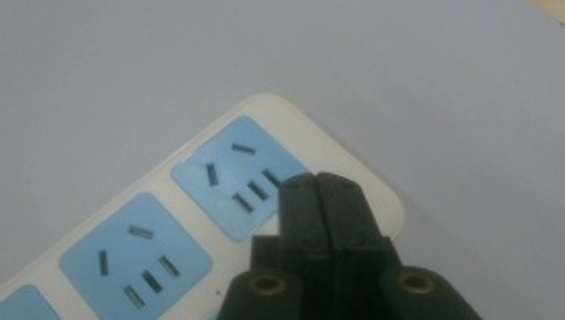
how much further back is point column 327, row 96 compared to point column 241, row 254
Measure in cm. No need to be exact. Return JSON. -> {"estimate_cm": 7}
how much further back is point column 520, row 219 compared to the white strip at pixel column 150, row 275
Measure in cm. No need to be exact. Return JSON. -> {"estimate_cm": 5}
how much further back is point column 487, row 15 compared to point column 136, row 188
Measure in cm. No need to be exact. Return JSON. -> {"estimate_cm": 8}
Find the depth of point column 127, row 104. Measure in cm. No need to be exact. Return JSON. -> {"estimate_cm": 19}
Depth reading at point column 169, row 5? Measure in cm. No need to be exact. Return JSON. -> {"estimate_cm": 22}
